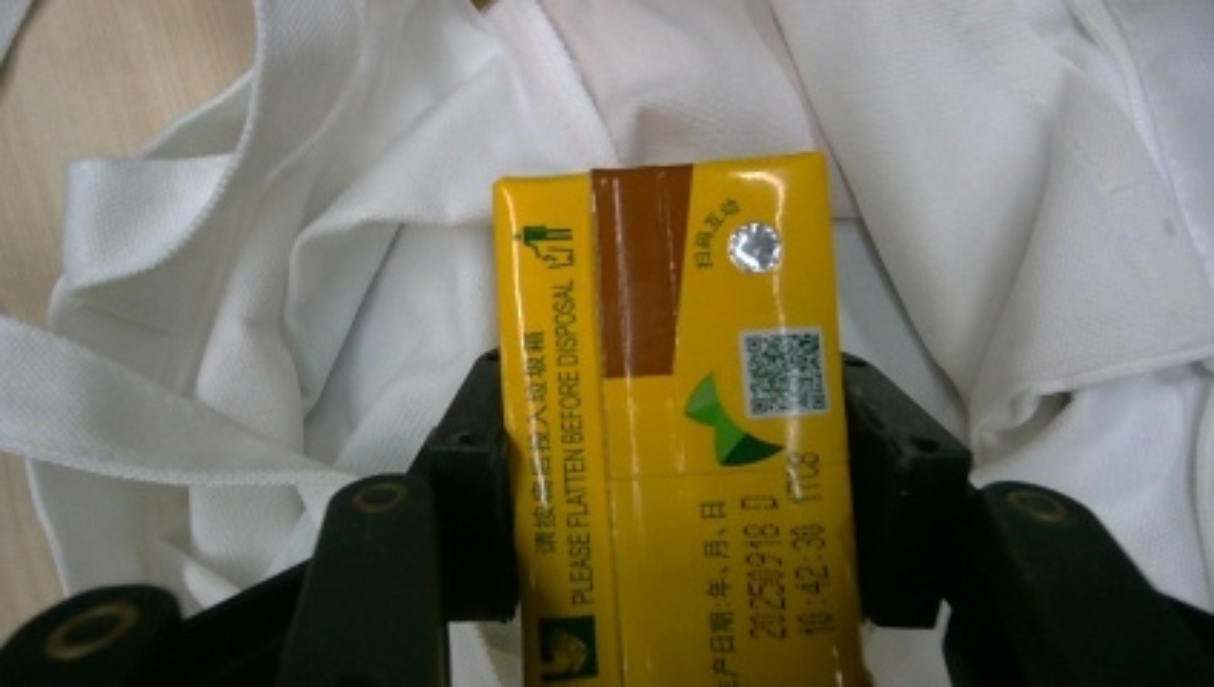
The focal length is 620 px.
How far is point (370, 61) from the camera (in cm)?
13.8
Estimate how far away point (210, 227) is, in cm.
12.3
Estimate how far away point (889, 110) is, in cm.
16.3
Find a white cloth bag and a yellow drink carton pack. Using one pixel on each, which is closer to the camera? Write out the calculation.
White cloth bag: pixel (270, 307), depth ≈ 14.3 cm
Yellow drink carton pack: pixel (671, 373), depth ≈ 7.5 cm
Depths: 7.5 < 14.3
Closer to the camera: yellow drink carton pack
